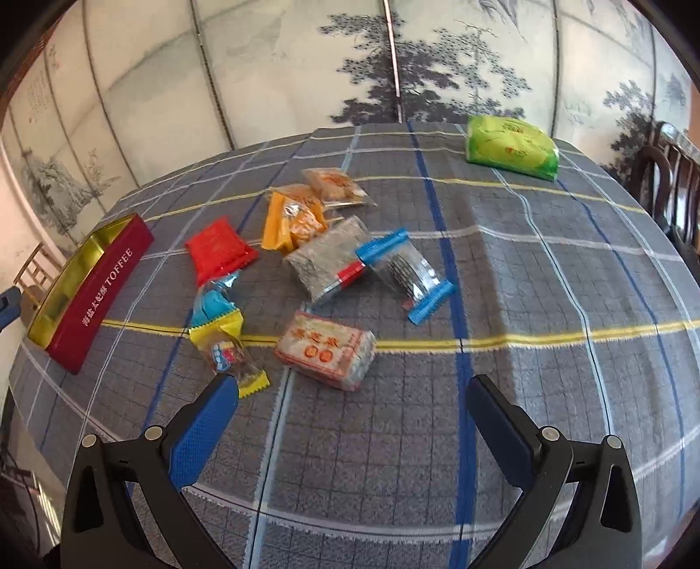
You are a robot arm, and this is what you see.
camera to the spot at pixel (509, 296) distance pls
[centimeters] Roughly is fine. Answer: about 17 cm
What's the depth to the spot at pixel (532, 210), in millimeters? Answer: about 235 mm
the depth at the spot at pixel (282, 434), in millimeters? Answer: about 135 mm
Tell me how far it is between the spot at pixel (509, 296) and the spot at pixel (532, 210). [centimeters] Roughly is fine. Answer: about 14 cm
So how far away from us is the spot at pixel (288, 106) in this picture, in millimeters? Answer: about 581 mm
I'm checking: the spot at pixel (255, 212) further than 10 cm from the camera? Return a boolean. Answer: true
